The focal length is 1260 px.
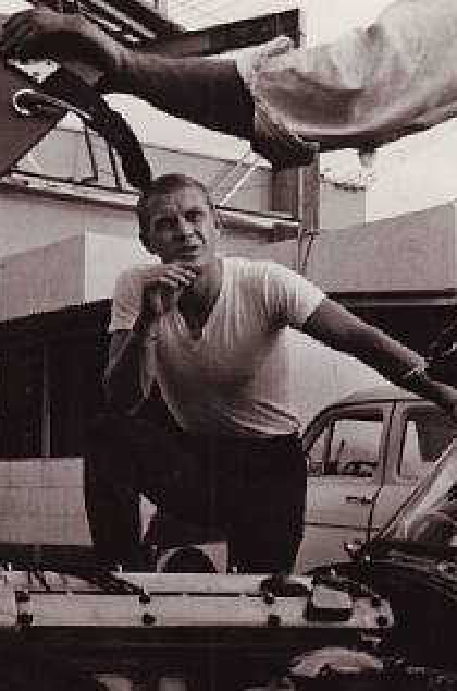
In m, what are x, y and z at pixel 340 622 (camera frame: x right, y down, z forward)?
(0.20, 0.50, 2.26)

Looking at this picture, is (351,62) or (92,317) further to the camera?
(92,317)

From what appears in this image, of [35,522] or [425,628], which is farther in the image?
[35,522]

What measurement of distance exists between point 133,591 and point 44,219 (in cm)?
1199

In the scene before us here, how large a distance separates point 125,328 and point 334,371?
6.67 m

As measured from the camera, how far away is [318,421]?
692 cm

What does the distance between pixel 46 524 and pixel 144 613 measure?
826 cm

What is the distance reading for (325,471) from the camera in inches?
265

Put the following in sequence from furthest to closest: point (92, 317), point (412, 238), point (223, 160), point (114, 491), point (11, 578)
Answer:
point (223, 160), point (412, 238), point (92, 317), point (114, 491), point (11, 578)

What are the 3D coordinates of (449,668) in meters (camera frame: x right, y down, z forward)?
(0.39, 0.57, 2.24)

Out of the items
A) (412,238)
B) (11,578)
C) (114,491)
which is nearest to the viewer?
(11,578)

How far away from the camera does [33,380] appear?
12.2 m

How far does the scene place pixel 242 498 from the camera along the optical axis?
314cm

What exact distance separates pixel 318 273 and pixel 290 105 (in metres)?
11.0

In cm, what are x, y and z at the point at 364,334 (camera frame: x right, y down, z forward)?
(29, -2, 273)

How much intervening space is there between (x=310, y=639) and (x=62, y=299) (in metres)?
10.4

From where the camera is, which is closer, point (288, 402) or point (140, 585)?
point (140, 585)

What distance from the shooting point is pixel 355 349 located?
109 inches

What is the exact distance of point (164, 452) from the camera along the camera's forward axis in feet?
9.99

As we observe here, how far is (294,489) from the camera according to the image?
126 inches

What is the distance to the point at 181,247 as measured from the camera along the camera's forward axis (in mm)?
3244

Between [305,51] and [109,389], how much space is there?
75.6 inches

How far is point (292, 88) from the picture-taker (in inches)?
55.7
